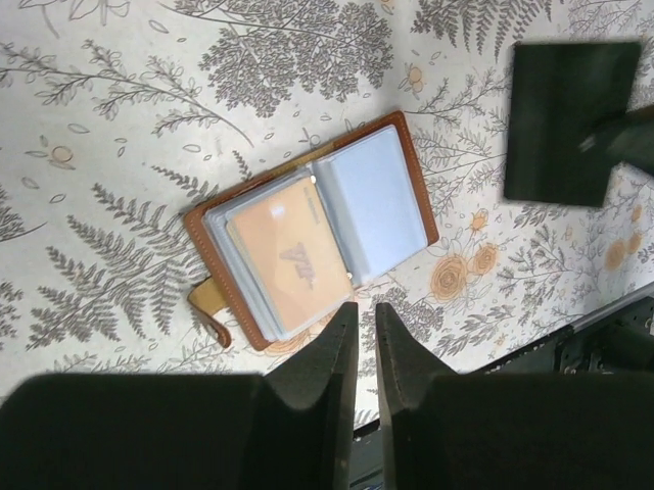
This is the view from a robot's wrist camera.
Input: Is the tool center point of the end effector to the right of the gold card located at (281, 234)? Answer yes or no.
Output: Yes
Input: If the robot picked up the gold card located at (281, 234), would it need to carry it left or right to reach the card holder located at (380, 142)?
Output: Right
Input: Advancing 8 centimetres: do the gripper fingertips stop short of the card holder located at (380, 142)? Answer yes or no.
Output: Yes
